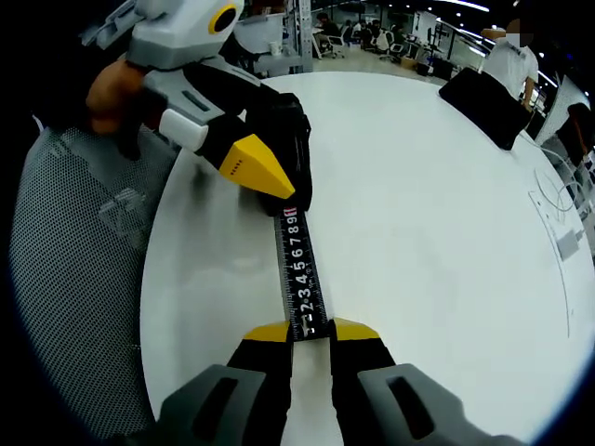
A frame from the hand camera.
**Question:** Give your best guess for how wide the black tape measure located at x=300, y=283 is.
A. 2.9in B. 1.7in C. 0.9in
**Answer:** C

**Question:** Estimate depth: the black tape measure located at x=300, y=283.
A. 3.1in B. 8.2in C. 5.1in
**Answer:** C

